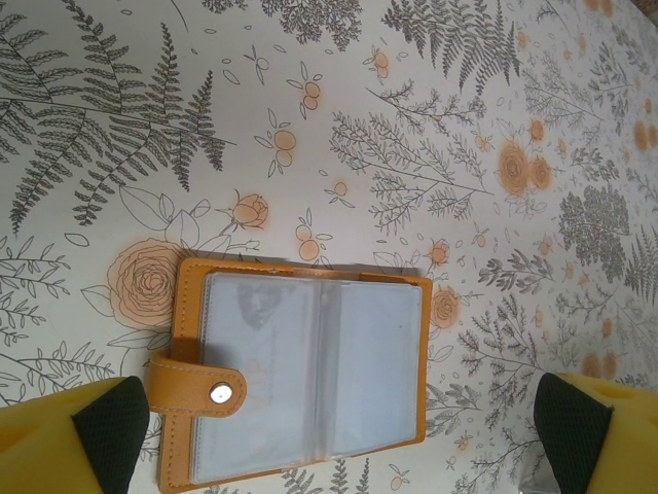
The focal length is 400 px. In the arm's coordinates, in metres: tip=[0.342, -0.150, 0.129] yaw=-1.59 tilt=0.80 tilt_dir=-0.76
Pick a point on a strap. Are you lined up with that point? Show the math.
Strap: pixel (195, 390)
Spot straight below the gripper: (206, 345)
Gap right in the image: about -0.008 m
Gap up in the image: about -0.016 m
Image right, in the arm's axes = (cos(yaw), sin(yaw)) = (cos(-1.59), sin(-1.59)) = (-0.019, -1.000)
Image up, in the arm's axes = (-sin(yaw), cos(yaw)) = (1.000, -0.019)
Move = gap right * image right + gap up * image up = -0.008 * (-0.019, -1.000) + (-0.016) * (1.000, -0.019) = (-0.016, 0.008) m
New position = tip + move = (0.342, -0.150) + (-0.016, 0.008) = (0.326, -0.142) m
Length of the move = sqrt((-0.016)^2 + 0.008^2) = 0.018 m
Lined up (within 0.02 m)? 0.018 < 0.02, so yes
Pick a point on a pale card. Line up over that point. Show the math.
Pale card: pixel (262, 328)
Spot straight below the gripper: (206, 345)
Gap right in the image: about 0.027 m
Gap up in the image: about 0.007 m
Image right, in the arm's axes = (cos(yaw), sin(yaw)) = (cos(-1.59), sin(-1.59)) = (-0.019, -1.000)
Image up, in the arm's axes = (-sin(yaw), cos(yaw)) = (1.000, -0.019)
Move = gap right * image right + gap up * image up = 0.027 * (-0.019, -1.000) + 0.007 * (1.000, -0.019) = (0.006, -0.027) m
New position = tip + move = (0.342, -0.150) + (0.006, -0.027) = (0.348, -0.177) m
Length of the move = sqrt(0.006^2 + (-0.027)^2) = 0.028 m
Lined up to begin with (within 0.02 m)? 0.028 >= 0.02, so no
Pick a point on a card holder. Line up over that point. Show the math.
Card holder: pixel (299, 376)
Spot straight below the gripper: (206, 345)
Gap right in the image: about 0.047 m
Gap up in the image: about -0.019 m
Image right, in the arm's axes = (cos(yaw), sin(yaw)) = (cos(-1.59), sin(-1.59)) = (-0.019, -1.000)
Image up, in the arm's axes = (-sin(yaw), cos(yaw)) = (1.000, -0.019)
Move = gap right * image right + gap up * image up = 0.047 * (-0.019, -1.000) + (-0.019) * (1.000, -0.019) = (-0.020, -0.047) m
New position = tip + move = (0.342, -0.150) + (-0.020, -0.047) = (0.322, -0.197) m
Length of the move = sqrt((-0.020)^2 + (-0.047)^2) = 0.051 m
Lined up to begin with (within 0.02 m)? 0.051 >= 0.02, so no
